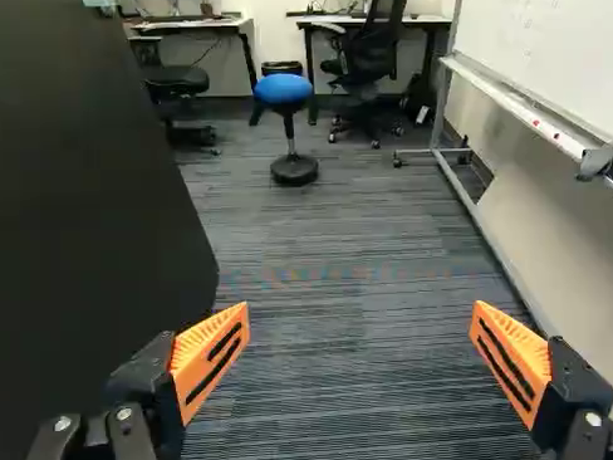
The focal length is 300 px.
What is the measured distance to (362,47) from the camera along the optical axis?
6.778ft

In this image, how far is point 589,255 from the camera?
846mm

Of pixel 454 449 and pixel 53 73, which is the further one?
pixel 454 449

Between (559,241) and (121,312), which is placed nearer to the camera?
(121,312)

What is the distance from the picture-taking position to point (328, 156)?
7.587ft

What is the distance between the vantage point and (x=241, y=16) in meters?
2.771

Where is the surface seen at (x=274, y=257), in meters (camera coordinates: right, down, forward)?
(-0.150, 0.133, 1.498)

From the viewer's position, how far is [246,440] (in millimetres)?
896

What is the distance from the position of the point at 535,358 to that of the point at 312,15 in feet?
10.348

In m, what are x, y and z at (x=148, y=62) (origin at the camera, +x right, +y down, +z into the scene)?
(-1.102, -1.191, 2.363)

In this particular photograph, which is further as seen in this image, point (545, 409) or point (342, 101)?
point (342, 101)

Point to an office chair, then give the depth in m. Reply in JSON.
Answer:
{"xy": [374, 35], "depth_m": 1.993}

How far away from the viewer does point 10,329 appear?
1.436 feet

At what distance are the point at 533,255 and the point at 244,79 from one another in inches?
121.04

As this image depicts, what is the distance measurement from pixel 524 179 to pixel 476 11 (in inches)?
33.22

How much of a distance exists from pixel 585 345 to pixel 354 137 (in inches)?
83.85

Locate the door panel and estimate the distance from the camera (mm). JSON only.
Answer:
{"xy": [59, 192], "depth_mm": 558}

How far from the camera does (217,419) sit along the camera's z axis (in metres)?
0.956

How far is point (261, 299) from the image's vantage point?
4.282 ft

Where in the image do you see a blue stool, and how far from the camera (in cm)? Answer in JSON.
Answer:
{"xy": [283, 89], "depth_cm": 165.8}
